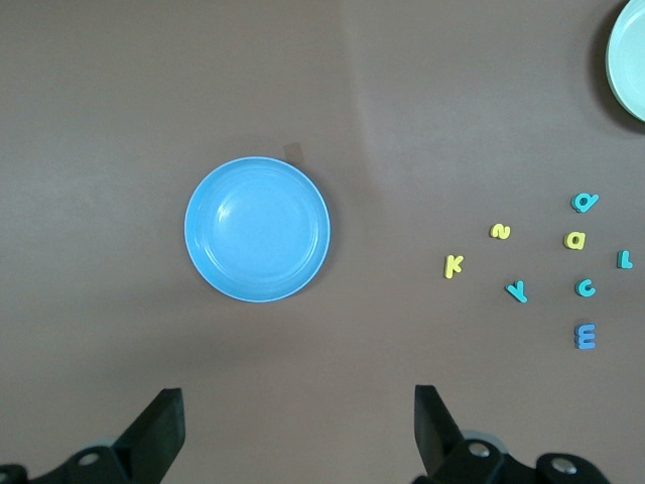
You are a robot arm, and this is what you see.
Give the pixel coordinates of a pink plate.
There isn't a pink plate in this view.
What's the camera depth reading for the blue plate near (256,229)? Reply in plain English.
55.0 cm from the camera.
